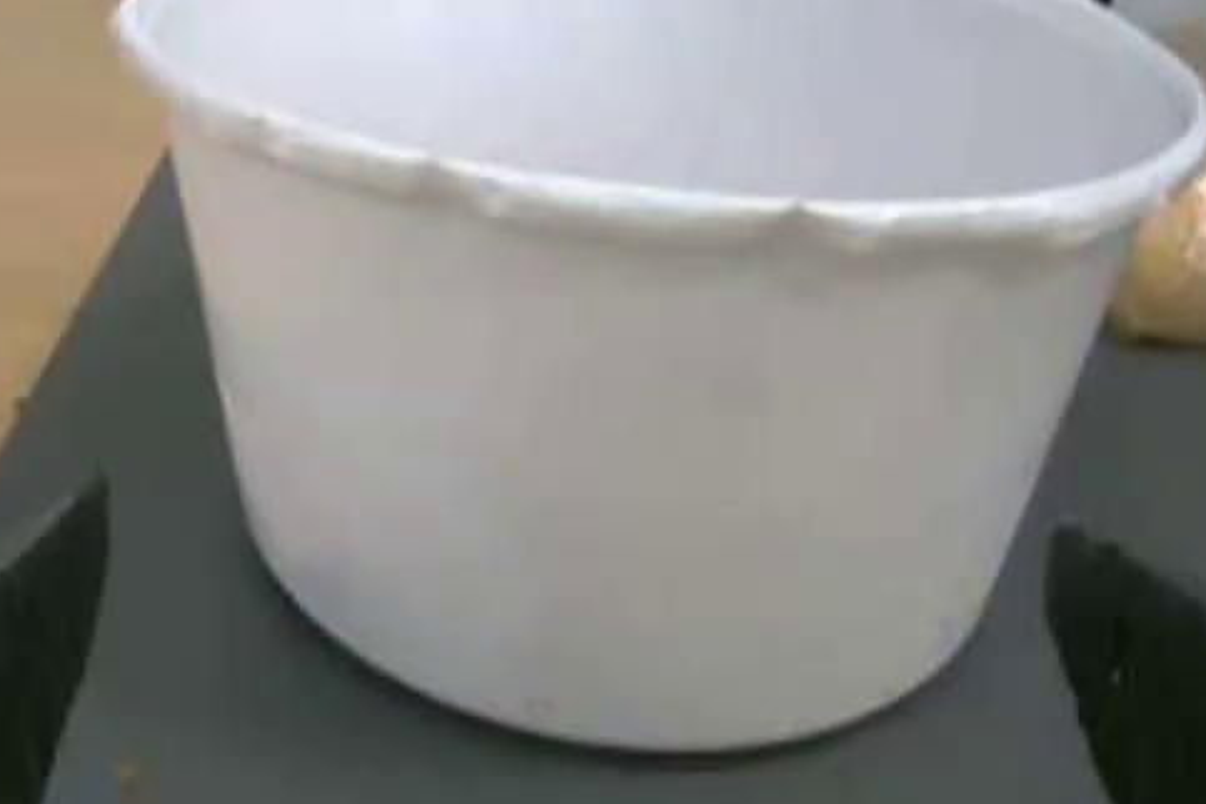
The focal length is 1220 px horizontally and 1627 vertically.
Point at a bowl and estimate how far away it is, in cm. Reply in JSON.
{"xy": [655, 333], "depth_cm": 19.3}
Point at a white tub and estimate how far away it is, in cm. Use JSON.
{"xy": [568, 543], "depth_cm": 21.8}
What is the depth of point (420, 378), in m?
0.209
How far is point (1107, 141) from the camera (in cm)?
27.1
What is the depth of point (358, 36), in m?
0.350
